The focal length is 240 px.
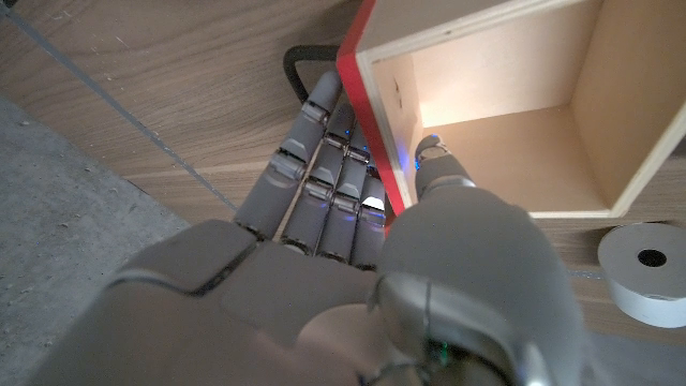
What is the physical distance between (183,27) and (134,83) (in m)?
0.12

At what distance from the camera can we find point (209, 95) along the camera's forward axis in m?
0.26

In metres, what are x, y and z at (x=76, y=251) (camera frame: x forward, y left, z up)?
(0.432, 0.491, -0.084)

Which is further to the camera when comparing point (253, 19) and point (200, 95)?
point (200, 95)

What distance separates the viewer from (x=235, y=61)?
21.5cm

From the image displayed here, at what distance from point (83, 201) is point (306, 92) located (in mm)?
506

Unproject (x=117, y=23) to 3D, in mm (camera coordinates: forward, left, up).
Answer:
(215, 207, 148)

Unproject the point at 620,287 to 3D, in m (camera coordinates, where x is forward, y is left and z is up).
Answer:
(0.237, -0.270, -0.079)

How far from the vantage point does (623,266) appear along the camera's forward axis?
236 millimetres

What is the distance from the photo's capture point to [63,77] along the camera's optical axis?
289 mm

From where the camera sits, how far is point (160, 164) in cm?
40.2

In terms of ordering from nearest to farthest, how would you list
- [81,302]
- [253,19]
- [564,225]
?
[253,19]
[564,225]
[81,302]

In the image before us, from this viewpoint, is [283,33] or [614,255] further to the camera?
[614,255]

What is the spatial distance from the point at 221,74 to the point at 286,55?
8.0 cm

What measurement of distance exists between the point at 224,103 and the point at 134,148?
242mm

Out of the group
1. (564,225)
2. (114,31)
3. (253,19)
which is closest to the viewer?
(253,19)

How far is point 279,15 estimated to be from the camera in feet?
0.58

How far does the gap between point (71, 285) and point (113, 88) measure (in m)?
0.37

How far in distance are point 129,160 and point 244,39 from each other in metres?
0.38

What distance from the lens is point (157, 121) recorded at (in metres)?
0.31

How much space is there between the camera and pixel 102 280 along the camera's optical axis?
46.2 centimetres

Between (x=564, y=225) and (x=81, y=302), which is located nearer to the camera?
(x=564, y=225)

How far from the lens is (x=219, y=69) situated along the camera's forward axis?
0.23m
